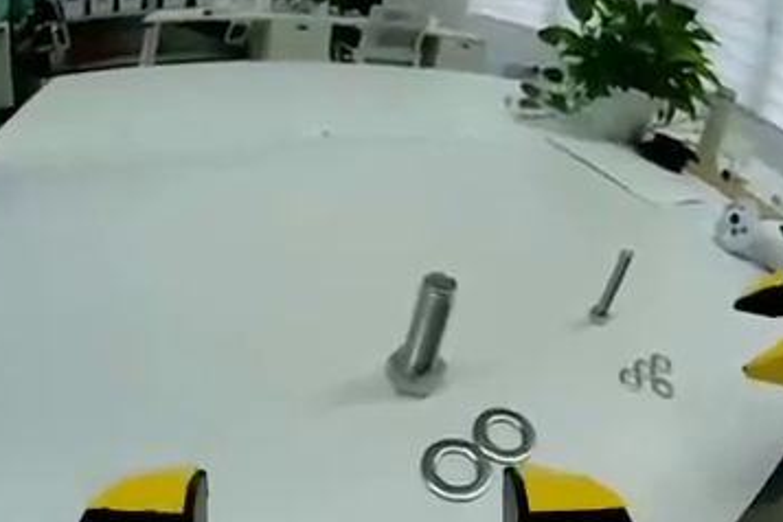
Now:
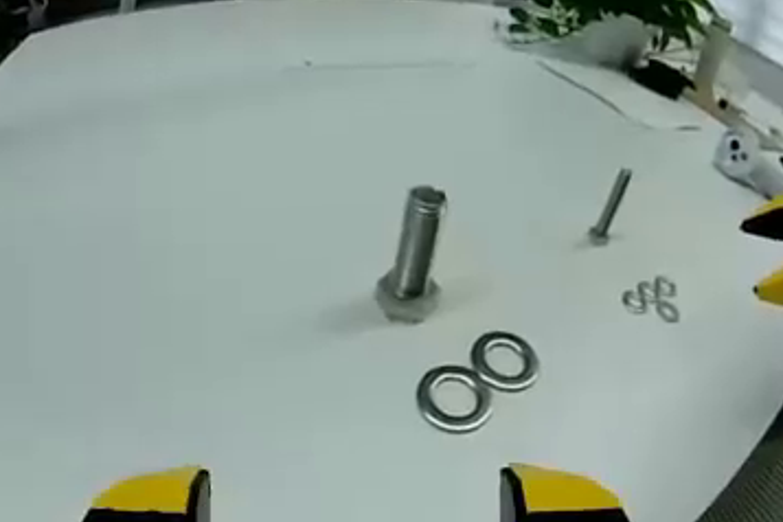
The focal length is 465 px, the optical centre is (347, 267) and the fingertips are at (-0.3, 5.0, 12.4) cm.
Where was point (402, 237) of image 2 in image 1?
[414, 318]
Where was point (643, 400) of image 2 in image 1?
[635, 472]
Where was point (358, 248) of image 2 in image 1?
[368, 326]
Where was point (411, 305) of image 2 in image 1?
[419, 381]
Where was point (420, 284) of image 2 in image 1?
[428, 361]
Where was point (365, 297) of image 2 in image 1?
[375, 372]
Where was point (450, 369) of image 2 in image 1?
[453, 443]
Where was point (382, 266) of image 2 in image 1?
[393, 344]
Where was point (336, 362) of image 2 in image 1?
[346, 432]
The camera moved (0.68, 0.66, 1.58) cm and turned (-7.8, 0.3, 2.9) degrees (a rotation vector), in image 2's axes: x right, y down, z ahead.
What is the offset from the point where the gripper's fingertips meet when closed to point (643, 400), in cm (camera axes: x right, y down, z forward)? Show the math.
Same point in image 1: (635, 472)
Lens distortion: too large to triangulate
Estimated depth ≈ 20.5 cm
Right of the camera ≈ 15.9 cm
Down from the camera ≈ 7.1 cm
Offset = (right, down, depth) − fingertips = (15.9, 7.1, 20.5) − (-0.3, 5.0, 12.4) = (16.2, 2.1, 8.1) cm
Between the fingers? no
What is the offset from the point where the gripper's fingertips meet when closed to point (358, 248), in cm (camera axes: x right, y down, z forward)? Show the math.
Same point in image 1: (368, 326)
Lens distortion: too large to triangulate
Estimated depth ≈ 28.0 cm
Right of the camera = (x − centre x) × depth ÷ focal length = (358 − 347) × 28.0 ÷ 465 = 0.7 cm
Down from the camera = (y − centre y) × depth ÷ focal length = (248 − 267) × 28.0 ÷ 465 = -1.1 cm
Offset = (right, down, depth) − fingertips = (0.7, -1.1, 28.0) − (-0.3, 5.0, 12.4) = (1.0, -6.1, 15.6) cm
Between the fingers? no
